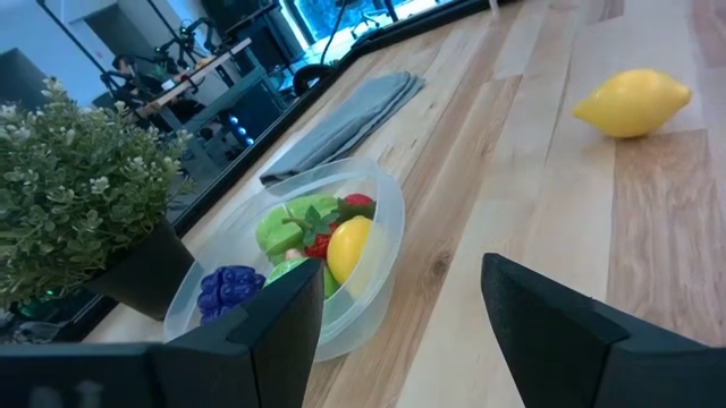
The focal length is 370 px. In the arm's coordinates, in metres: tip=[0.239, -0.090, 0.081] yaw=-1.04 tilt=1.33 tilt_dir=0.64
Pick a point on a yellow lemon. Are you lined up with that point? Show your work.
Yellow lemon: at (629, 107)
Going straight down, the gripper lands: below the picture
Error right in the picture: about 0.144 m
Error up in the picture: about 0.152 m
Picture right, in the arm's axes = (cos(yaw), sin(yaw)) = (cos(-1.04), sin(-1.04)) = (0.506, -0.862)
Picture up, in the arm's axes = (-sin(yaw), cos(yaw)) = (0.862, 0.506)
Move = error right * picture right + error up * picture up = 0.144 * (0.506, -0.862) + 0.152 * (0.862, 0.506) = (0.204, -0.047) m
Target = tip + move = (0.239, -0.090) + (0.204, -0.047) = (0.443, -0.137) m
Distance to move = sqrt(0.204^2 + (-0.047)^2) = 0.209 m
Lined up (within 0.02 m)? 0.209 >= 0.02, so no
